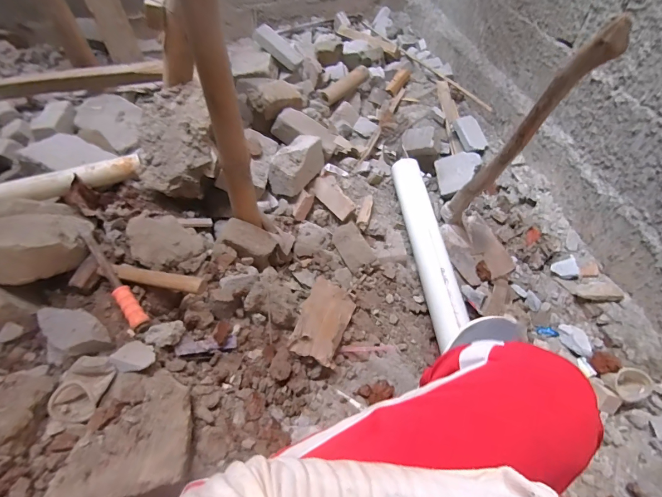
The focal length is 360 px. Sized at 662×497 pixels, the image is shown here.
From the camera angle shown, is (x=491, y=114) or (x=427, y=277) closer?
(x=427, y=277)

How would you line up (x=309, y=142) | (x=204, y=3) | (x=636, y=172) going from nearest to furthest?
(x=204, y=3)
(x=636, y=172)
(x=309, y=142)

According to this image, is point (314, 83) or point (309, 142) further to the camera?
point (314, 83)

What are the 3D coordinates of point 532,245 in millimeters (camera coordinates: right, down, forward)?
(568, -10, 1030)

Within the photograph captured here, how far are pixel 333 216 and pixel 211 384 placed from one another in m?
0.557

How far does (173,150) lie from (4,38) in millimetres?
1282

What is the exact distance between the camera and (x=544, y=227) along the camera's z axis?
1.033 metres

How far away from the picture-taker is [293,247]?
95.5 centimetres

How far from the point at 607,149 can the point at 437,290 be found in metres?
0.517

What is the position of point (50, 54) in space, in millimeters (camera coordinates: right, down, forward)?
(-1146, -792, 1477)

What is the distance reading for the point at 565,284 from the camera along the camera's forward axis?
94.3 centimetres

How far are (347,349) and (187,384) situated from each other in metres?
0.330

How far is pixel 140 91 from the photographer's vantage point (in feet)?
4.444

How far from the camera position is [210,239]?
96.9 centimetres

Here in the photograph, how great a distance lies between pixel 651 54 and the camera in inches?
28.64

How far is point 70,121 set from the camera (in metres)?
1.193

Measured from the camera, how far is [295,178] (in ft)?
3.172

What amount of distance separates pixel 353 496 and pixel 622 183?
0.933 meters

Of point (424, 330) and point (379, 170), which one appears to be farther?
point (379, 170)

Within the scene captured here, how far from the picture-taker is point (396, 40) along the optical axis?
5.128 feet

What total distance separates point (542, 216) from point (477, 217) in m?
0.180

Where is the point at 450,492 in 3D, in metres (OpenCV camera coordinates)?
(0.088, 0.180, 0.271)

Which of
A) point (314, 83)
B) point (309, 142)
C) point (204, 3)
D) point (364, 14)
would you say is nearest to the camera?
point (204, 3)
